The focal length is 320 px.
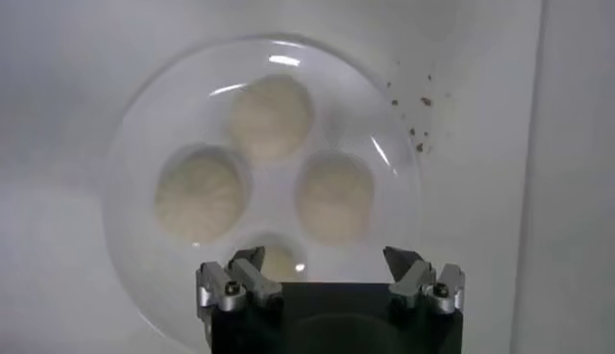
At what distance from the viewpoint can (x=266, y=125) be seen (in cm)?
33.3

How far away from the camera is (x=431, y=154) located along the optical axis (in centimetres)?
37.8

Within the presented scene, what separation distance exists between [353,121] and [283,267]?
0.575 ft

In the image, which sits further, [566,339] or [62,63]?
[566,339]

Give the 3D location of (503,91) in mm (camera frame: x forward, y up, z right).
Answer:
(398, 110, 245)

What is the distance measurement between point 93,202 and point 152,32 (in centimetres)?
18.0

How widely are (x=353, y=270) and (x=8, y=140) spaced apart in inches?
14.17

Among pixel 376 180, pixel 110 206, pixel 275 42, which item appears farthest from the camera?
pixel 376 180

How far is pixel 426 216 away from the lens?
1.221 ft

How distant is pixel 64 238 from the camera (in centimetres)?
29.6

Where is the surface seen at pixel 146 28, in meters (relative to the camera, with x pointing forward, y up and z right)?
(0.319, 0.153, -0.168)

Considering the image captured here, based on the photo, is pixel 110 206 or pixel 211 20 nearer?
pixel 110 206

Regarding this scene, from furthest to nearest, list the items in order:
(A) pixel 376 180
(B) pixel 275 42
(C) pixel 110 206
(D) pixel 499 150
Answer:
(D) pixel 499 150 → (A) pixel 376 180 → (B) pixel 275 42 → (C) pixel 110 206

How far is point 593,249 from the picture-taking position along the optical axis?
328 millimetres

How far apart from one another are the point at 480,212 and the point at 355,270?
17.6 centimetres

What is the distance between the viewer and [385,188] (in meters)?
0.357

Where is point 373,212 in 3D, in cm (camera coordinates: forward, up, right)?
(35.5, -3.8, 7.0)

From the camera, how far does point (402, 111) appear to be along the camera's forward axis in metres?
0.372

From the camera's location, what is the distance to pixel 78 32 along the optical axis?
30.6 cm

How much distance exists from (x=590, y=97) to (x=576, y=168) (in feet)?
0.259

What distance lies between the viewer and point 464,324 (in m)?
0.377

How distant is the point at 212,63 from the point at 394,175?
0.742ft

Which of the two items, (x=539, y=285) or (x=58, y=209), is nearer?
(x=58, y=209)
